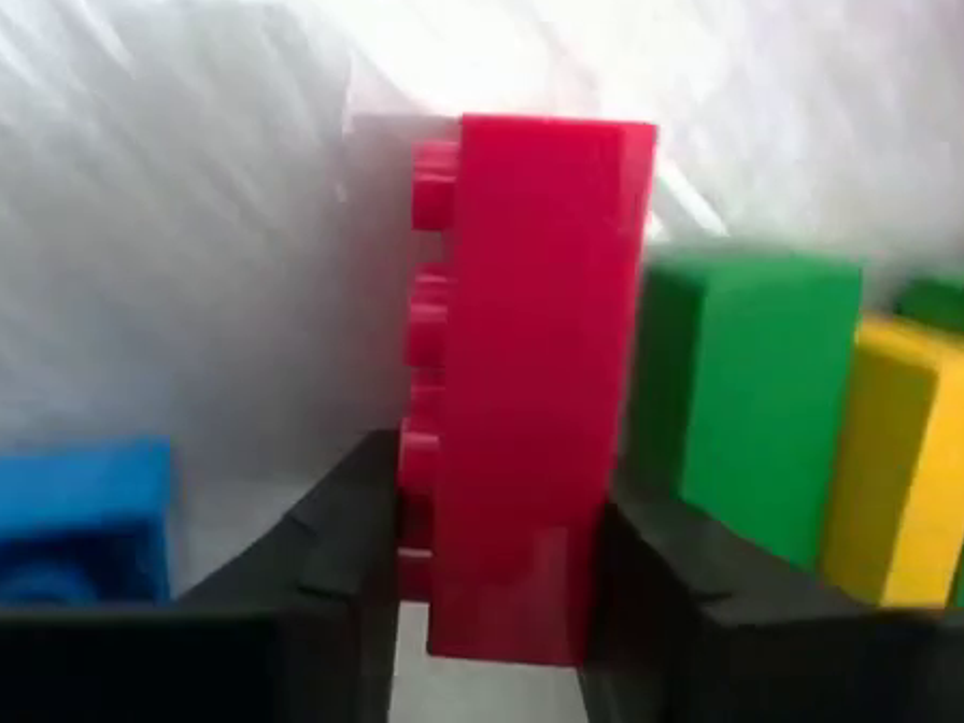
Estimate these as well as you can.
Input: I'm about to grab the red brick. How wide is it?
Output: 25 millimetres
Input: Please estimate how far the blue block at [13, 517] lies from the red brick at [530, 341].
Output: 62 millimetres
Input: Tell me how long the red brick is, end to end.
Output: 63 millimetres
Input: What's the z-distance of the blue block from the camera?
Output: 80 millimetres
